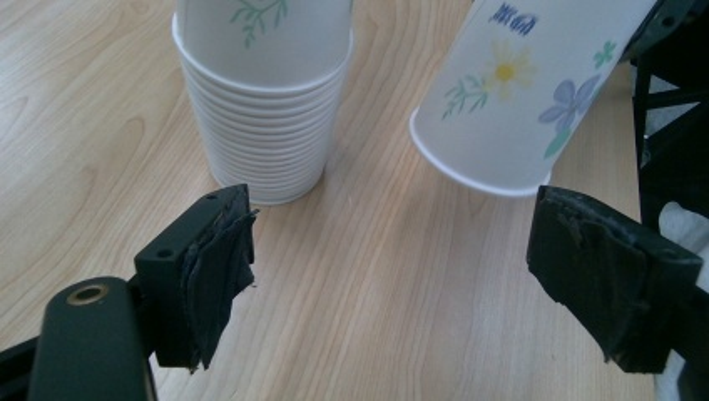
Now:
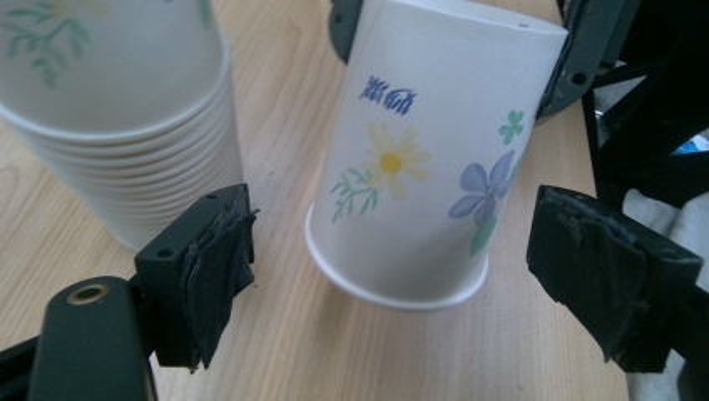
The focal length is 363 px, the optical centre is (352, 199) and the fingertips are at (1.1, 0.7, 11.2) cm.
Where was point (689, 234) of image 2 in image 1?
out of view
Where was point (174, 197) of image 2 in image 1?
[283, 151]
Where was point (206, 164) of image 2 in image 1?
[316, 127]
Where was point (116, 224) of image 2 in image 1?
[227, 165]
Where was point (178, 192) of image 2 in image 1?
[288, 147]
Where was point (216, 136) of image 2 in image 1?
[328, 106]
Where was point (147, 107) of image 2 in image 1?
[297, 72]
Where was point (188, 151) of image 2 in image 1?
[307, 113]
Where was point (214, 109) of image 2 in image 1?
[332, 85]
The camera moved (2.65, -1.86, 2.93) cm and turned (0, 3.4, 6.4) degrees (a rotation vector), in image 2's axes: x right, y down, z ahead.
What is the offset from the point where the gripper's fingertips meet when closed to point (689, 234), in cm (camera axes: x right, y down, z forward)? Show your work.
In image 1: out of view, so can't triangulate
Estimated depth ≈ 24.2 cm
Right of the camera ≈ 22.7 cm
Down from the camera ≈ 2.4 cm
From the fingertips = (right, down, depth) - fingertips = (22.7, 2.4, 24.2) - (1.1, 0.7, 11.2) = (21.6, 1.7, 13.0) cm
Between the fingers? no
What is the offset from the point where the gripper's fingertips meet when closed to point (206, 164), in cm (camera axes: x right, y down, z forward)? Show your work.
In image 1: (316, 127)
Lens distortion: small
Corrected for the turn = (316, 127) rotated by (0, -3.4, -6.4) degrees = (286, 132)
Parallax in x = 286 - 206 = 80 px
Pixels from centre = 286 - 352 = -66 px
Depth = (focal length · move right - pixels from centre · move ahead) / parallax = (363 · 2.65 - (-66) · 2.93) / 80 = (961.95 - (-193.38)) / 80 = 1155.33 / 80 = 14.4 cm
Right of the camera = (x - centre x) · depth / focal length = (206 - 352) · 14.4 / 363 = -5.8 cm
Down from the camera = (y - centre y) · depth / focal length = (164 - 199) · 14.4 / 363 = -1.4 cm
From the fingertips = (right, down, depth) - fingertips = (-5.8, -1.4, 14.4) - (1.1, 0.7, 11.2) = (-6.9, -2.1, 3.2) cm
Between the fingers? no
